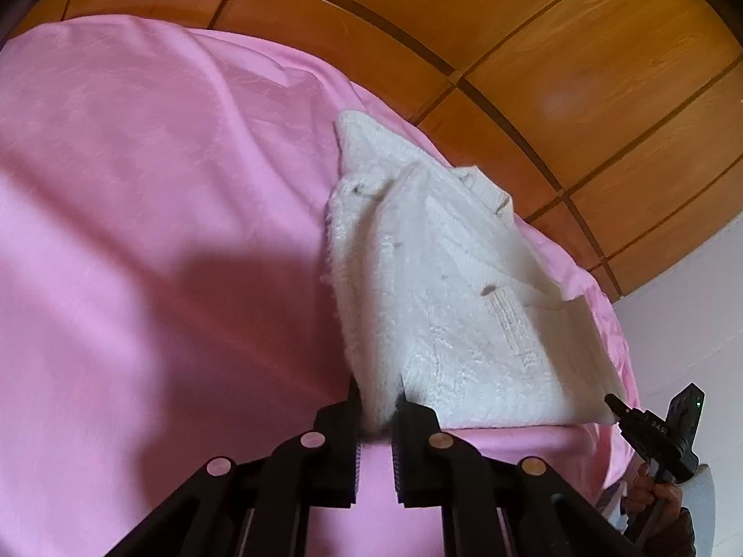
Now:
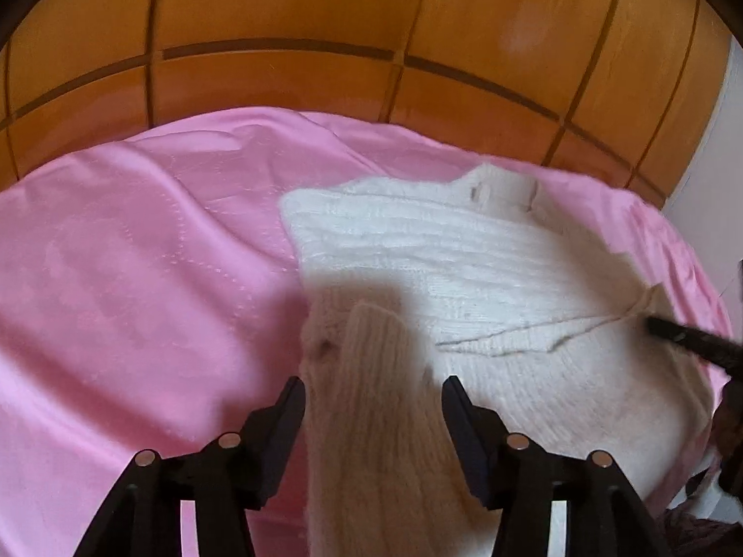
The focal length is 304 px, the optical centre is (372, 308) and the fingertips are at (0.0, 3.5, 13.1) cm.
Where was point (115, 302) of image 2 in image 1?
[131, 169]
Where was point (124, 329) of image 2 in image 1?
[136, 197]
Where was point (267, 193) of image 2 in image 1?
[304, 135]
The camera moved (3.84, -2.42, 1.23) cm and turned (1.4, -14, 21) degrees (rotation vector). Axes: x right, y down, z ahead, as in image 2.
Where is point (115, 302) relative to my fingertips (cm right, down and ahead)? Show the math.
In image 1: (131, 169)
Lens distortion: noticeable, but triangulation still works here
With the camera's turn undone = (131, 169) rotated by (-1.4, 14, -21) degrees = (209, 266)
Disparity in x = 209 - 115 = 94 px
Pixels from centre = 209 - 372 = -163 px
Depth = (focal length * move right - pixels from centre * move ahead) / disparity = (304 * 3.84 - (-163) * 1.23) / 94 = (1167.36 - (-200.49)) / 94 = 1367.85 / 94 = 14.6 cm
Right of the camera ≈ -16.8 cm
Down from the camera ≈ -0.4 cm
From the fingertips = (right, down, depth) - fingertips = (-16.8, -0.4, 14.6) - (0.0, 3.5, 13.1) = (-16.8, -3.9, 1.5) cm
Between the fingers? no
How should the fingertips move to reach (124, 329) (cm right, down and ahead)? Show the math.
In image 1: (136, 197)
Lens distortion: noticeable, but triangulation still works here
With the camera's turn undone = (136, 197) rotated by (-1.4, 14, -21) degrees = (219, 286)
Disparity in x = 219 - 124 = 95 px
Pixels from centre = 219 - 372 = -153 px
Depth = (focal length * move right - pixels from centre * move ahead) / disparity = (304 * 3.84 - (-153) * 1.23) / 95 = (1167.36 - (-188.19)) / 95 = 1355.55 / 95 = 14.3 cm
Right of the camera ≈ -15.5 cm
Down from the camera ≈ 1.3 cm
From the fingertips = (right, down, depth) - fingertips = (-15.5, 1.3, 14.3) - (0.0, 3.5, 13.1) = (-15.5, -2.2, 1.2) cm
Between the fingers? no
